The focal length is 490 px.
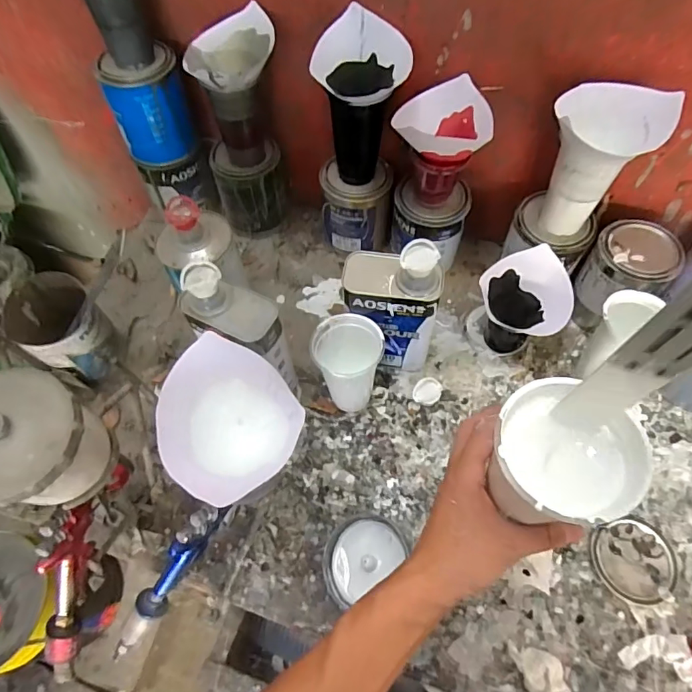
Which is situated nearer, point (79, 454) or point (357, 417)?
point (79, 454)

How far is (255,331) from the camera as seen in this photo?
0.54m

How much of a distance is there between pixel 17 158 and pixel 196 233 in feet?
2.16

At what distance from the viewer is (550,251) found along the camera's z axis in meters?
0.63

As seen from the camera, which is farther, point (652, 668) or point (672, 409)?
point (672, 409)

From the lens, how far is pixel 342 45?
589 millimetres

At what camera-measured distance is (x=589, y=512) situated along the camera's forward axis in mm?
272

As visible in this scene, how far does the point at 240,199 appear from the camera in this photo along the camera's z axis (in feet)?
2.48

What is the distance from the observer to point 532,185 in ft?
2.31

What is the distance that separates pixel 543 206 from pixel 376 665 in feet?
1.85

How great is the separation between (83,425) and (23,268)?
848 mm

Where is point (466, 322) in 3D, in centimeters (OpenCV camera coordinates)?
(18.0, -3.5, 73.5)

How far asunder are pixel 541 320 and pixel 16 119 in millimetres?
975

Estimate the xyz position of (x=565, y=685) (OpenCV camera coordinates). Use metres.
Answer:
(0.225, 0.347, 0.501)

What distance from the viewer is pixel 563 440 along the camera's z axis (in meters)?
0.31

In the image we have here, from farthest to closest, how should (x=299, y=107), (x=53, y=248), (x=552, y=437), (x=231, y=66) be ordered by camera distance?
(x=53, y=248) > (x=299, y=107) > (x=231, y=66) > (x=552, y=437)

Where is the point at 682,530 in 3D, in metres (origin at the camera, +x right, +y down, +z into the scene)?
(0.399, 0.219, 0.581)

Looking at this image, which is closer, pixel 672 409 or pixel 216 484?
pixel 216 484

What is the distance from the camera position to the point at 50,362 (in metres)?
0.63

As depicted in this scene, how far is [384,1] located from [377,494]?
0.58 metres

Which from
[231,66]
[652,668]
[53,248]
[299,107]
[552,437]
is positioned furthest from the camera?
[53,248]

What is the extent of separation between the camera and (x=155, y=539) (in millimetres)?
606

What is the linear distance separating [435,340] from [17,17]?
757mm
